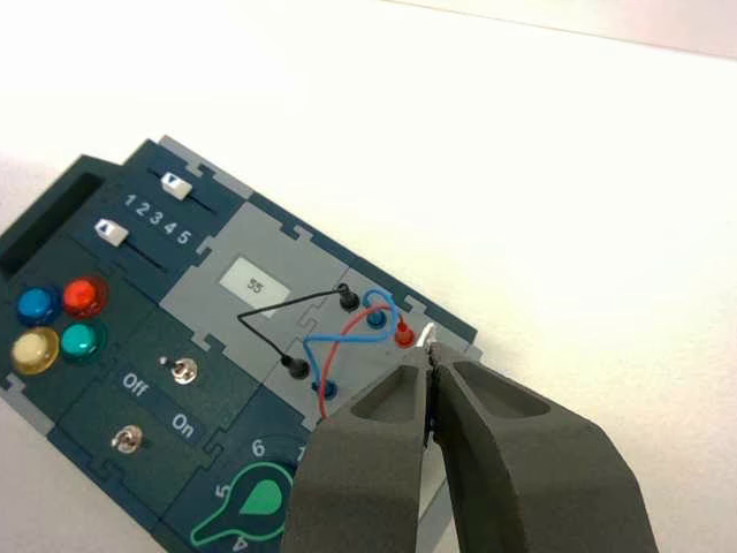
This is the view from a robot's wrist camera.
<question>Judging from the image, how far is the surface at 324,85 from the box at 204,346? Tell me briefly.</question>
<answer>About 13.0 inches apart.</answer>
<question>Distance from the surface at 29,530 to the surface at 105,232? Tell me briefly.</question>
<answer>About 9.5 inches.</answer>
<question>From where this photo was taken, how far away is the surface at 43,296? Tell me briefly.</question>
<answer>Around 14.3 inches.</answer>
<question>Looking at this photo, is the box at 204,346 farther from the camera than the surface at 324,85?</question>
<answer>No.</answer>
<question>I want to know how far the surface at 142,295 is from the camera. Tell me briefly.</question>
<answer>About 14.5 inches from the camera.</answer>
